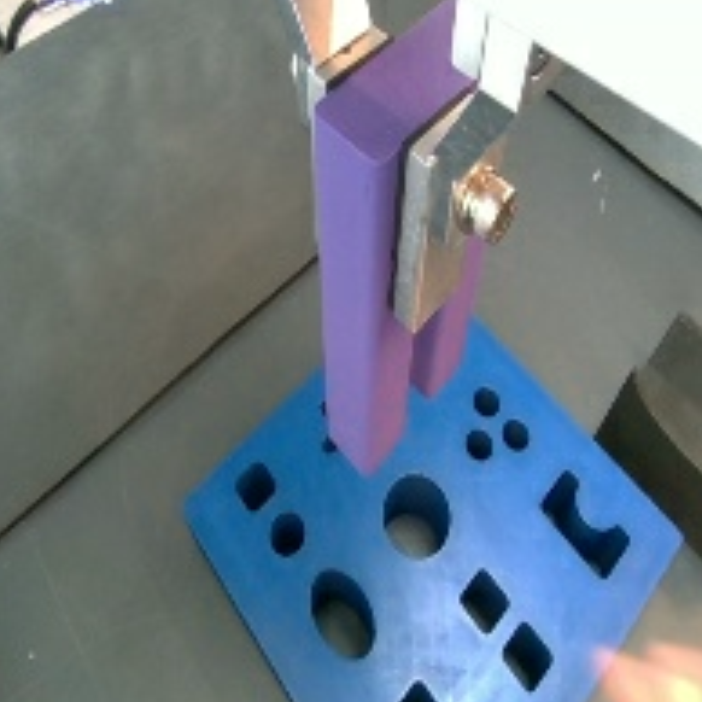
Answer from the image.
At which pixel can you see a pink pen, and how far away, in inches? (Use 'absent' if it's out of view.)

absent

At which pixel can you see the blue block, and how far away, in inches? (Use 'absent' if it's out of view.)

(x=443, y=573), 13.5 inches

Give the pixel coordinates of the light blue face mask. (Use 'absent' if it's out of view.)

absent

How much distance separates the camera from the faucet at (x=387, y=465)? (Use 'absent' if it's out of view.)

absent

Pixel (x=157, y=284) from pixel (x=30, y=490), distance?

About 5.7 inches.

